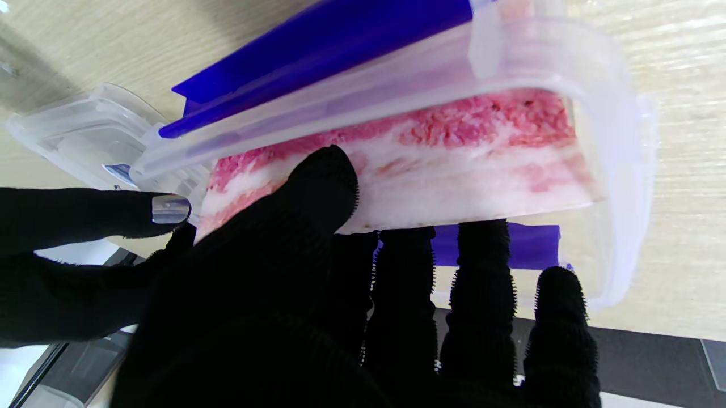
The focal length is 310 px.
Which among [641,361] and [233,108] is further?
[641,361]

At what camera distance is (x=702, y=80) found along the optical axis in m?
0.108

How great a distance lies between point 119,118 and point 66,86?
36 millimetres

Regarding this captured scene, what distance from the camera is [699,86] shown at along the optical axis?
0.110 m

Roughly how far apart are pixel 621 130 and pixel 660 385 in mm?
356

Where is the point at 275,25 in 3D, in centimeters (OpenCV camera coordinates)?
(-4.0, -7.7, 13.2)

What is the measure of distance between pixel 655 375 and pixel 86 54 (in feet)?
1.863

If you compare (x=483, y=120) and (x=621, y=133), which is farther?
(x=621, y=133)

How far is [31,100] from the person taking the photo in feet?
0.768

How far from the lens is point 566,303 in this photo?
0.120m

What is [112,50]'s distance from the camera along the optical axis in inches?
6.66

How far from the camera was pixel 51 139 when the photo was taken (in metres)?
0.280

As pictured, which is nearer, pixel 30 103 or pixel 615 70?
pixel 615 70

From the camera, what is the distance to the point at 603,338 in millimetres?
365

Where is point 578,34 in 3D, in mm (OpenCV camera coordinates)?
(72, -59, 106)

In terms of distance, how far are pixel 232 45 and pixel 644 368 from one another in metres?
0.486

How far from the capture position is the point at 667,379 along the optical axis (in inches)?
12.76

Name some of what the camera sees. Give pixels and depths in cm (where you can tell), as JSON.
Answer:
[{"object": "bacon", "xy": [454, 165]}, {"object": "container", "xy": [619, 114], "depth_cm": 12.8}]
